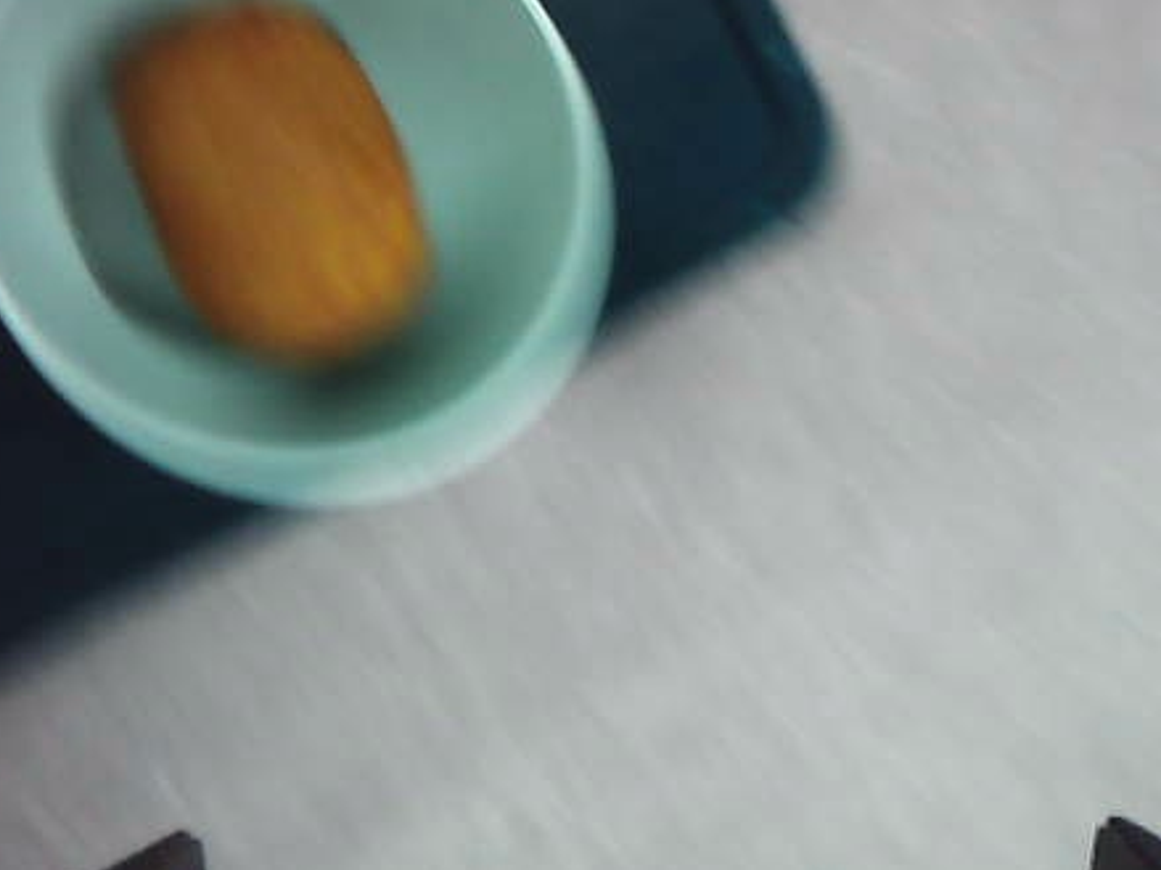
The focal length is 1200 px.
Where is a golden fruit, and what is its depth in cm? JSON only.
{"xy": [271, 178], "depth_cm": 25.0}
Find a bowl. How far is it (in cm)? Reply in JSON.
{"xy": [535, 331], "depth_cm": 26.1}
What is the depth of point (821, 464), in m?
0.330
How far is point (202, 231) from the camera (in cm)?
24.9
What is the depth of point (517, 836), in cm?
30.6
